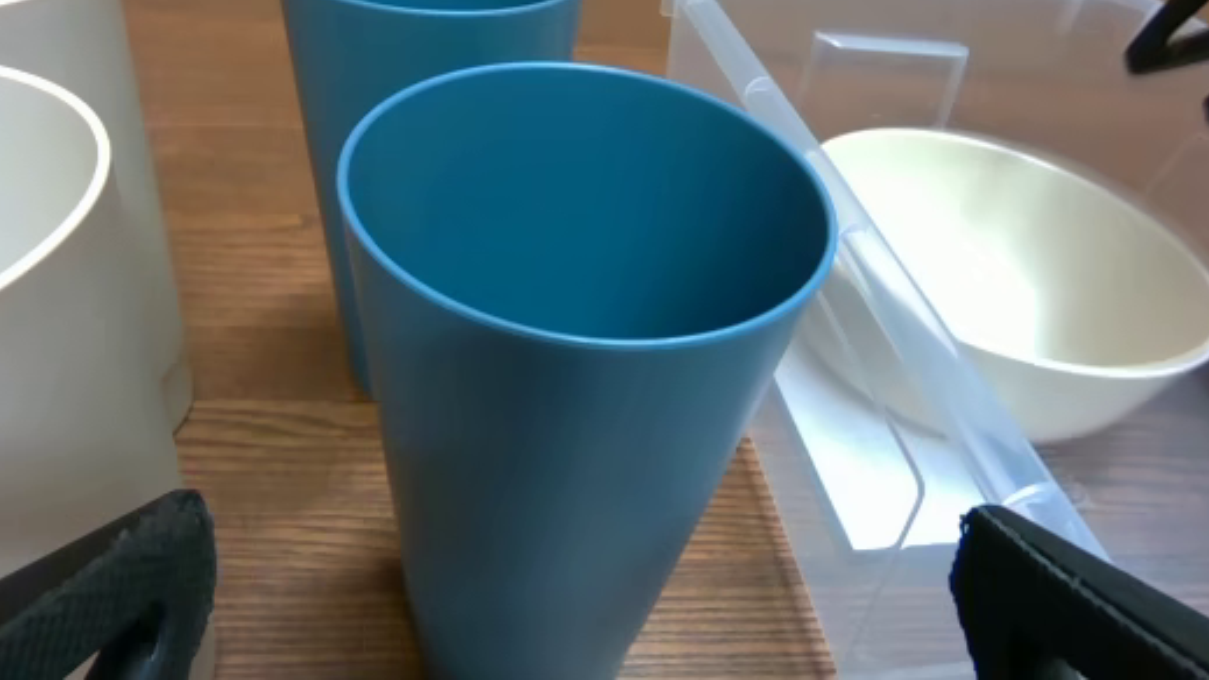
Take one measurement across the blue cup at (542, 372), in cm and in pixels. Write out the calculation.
Physical size ≈ 7.7 cm
Edges: (379, 401), (792, 330)
Apparent size = √((792 − 379)² + (401 − 330)²) = 419 px
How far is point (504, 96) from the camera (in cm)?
17.2
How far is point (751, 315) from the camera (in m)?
0.18
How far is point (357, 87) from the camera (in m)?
0.20
